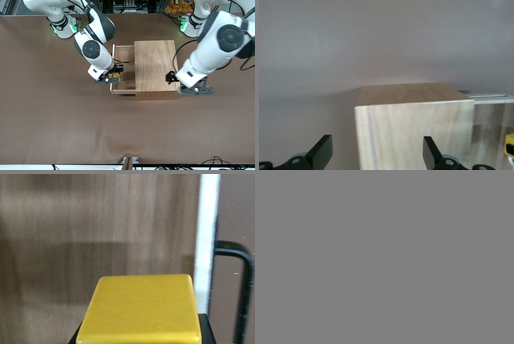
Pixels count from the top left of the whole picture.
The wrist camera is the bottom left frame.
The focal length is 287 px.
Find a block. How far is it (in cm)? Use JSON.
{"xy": [141, 332], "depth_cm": 12.4}
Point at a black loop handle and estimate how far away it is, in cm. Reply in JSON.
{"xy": [244, 281], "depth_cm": 20.7}
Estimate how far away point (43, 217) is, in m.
0.193
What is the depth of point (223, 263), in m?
0.363
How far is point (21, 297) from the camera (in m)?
0.208
